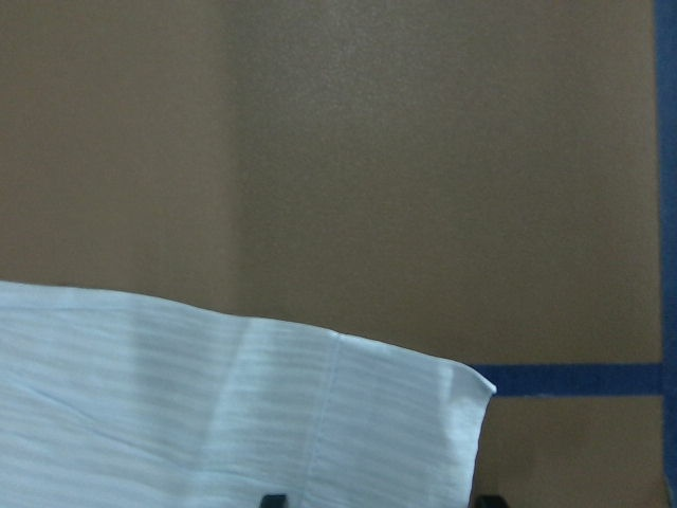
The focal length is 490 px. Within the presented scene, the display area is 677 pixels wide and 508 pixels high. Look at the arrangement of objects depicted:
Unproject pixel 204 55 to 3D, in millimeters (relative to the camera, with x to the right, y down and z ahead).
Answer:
(-43, -62, 154)

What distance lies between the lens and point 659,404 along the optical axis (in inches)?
5.85

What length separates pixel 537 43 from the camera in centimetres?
15.1

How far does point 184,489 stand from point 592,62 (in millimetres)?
182

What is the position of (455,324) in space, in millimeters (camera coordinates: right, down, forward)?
(36, 22, 151)

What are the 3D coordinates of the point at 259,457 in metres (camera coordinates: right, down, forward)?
(-0.024, 0.063, 0.149)

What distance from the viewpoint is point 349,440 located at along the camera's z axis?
14.8 cm

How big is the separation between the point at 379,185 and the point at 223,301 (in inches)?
2.37

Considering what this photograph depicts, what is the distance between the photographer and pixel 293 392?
149 mm

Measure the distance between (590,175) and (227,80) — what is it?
11.6cm

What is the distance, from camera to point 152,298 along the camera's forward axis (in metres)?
0.153

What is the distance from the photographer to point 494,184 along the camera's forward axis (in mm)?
151

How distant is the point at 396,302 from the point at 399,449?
4.4cm

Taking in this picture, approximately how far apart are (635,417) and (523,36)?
0.400 feet

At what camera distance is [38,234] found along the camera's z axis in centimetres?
15.4

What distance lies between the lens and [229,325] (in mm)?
151

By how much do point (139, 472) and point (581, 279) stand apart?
0.148 m

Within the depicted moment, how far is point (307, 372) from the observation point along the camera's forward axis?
150 millimetres
